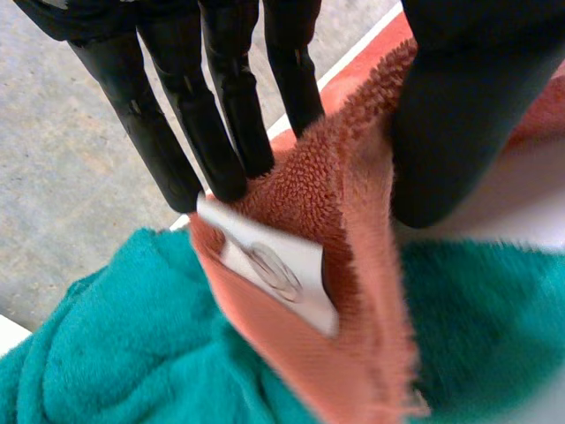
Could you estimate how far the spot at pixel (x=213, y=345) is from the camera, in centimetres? It's about 18.5 cm away.
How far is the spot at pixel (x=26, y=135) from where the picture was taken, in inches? Estimated at 19.0 in.
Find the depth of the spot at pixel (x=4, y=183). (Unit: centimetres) 48.4 cm from the camera.
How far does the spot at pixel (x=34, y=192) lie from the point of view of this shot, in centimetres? About 49.9 cm.
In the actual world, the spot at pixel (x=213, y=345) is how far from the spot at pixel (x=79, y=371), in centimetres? Straight line: 9.9 cm.
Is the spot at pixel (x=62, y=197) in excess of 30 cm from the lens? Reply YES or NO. YES
